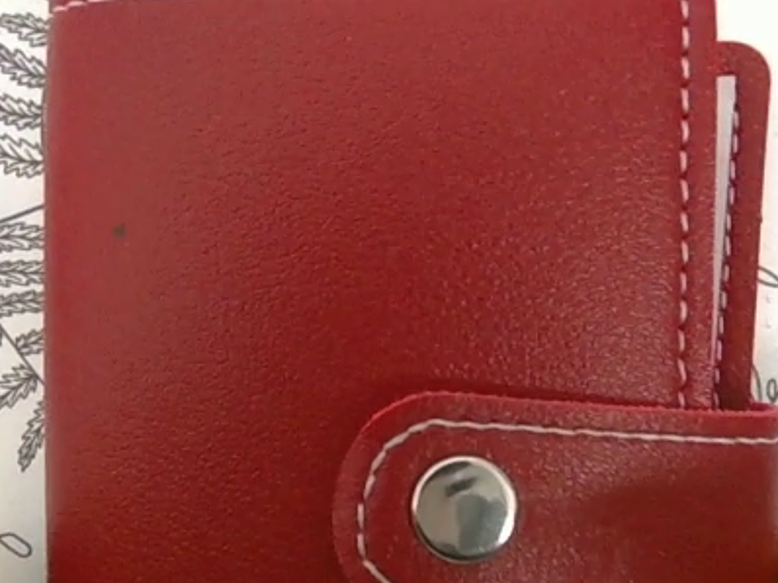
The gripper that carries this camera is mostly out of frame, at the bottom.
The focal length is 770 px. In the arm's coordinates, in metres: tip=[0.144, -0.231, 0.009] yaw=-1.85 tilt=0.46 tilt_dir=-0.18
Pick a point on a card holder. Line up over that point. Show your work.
Card holder: at (393, 392)
Spot straight below the gripper: (361, 580)
Gap right in the image ≈ 0.004 m
Gap up in the image ≈ 0.025 m
Image right, in the arm's axes = (cos(yaw), sin(yaw)) = (cos(-1.85), sin(-1.85)) = (-0.276, -0.961)
Image up, in the arm's axes = (-sin(yaw), cos(yaw)) = (0.961, -0.276)
Move = gap right × image right + gap up × image up = 0.004 × (-0.276, -0.961) + 0.025 × (0.961, -0.276) = (0.023, -0.011) m
New position = tip + move = (0.144, -0.231) + (0.023, -0.011) = (0.167, -0.242) m
Length of the move = √(0.023² + (-0.011)²) = 0.025 m
Lined up to begin with (within 0.02 m)? 0.025 ≥ 0.02, so no
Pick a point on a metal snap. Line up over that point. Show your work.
Metal snap: at (466, 509)
Spot straight below the gripper: (361, 580)
Gap right in the image ≈ 0.010 m
Gap up in the image ≈ 0.014 m
Image right, in the arm's axes = (cos(yaw), sin(yaw)) = (cos(-1.85), sin(-1.85)) = (-0.276, -0.961)
Image up, in the arm's axes = (-sin(yaw), cos(yaw)) = (0.961, -0.276)
Move = gap right × image right + gap up × image up = 0.010 × (-0.276, -0.961) + 0.014 × (0.961, -0.276) = (0.011, -0.013) m
New position = tip + move = (0.144, -0.231) + (0.011, -0.013) = (0.155, -0.244) m
Length of the move = √(0.011² + (-0.013)²) = 0.017 m
Lined up to begin with (within 0.02 m)? 0.017 < 0.02, so yes
